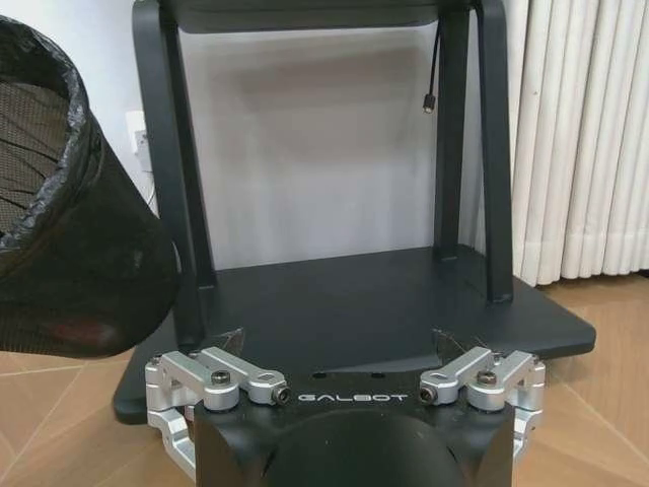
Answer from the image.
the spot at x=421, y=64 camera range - 85 cm
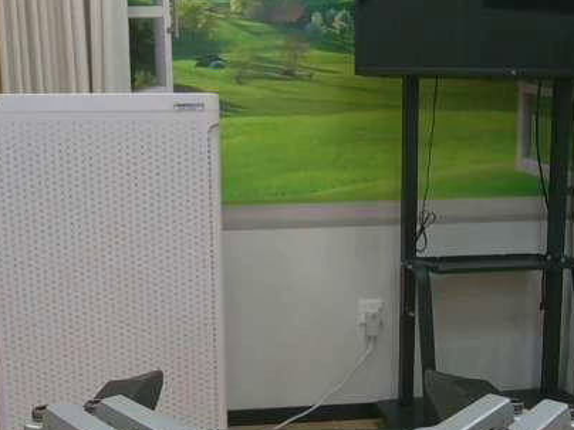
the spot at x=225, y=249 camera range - 186 cm
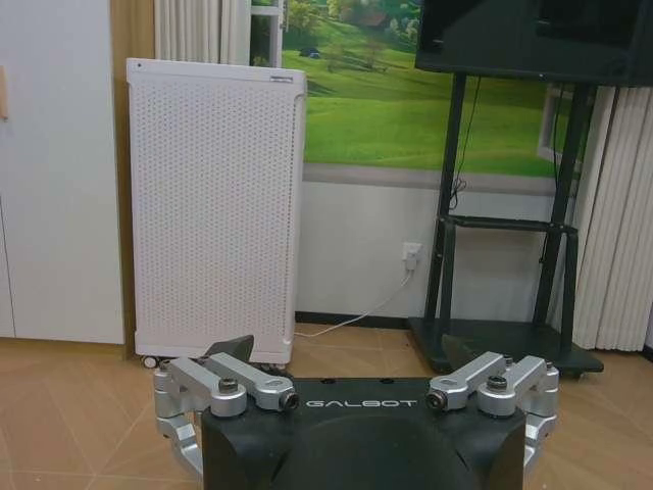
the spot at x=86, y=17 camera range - 124 cm
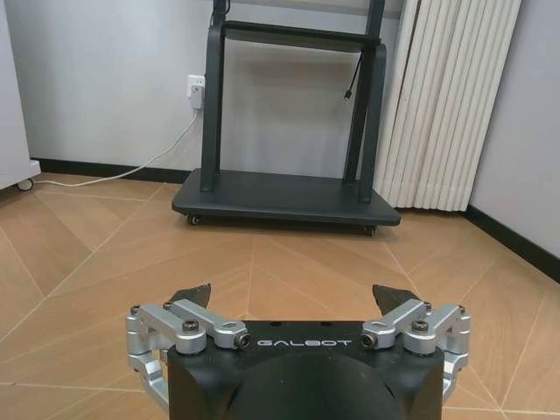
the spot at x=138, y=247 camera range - 90 cm
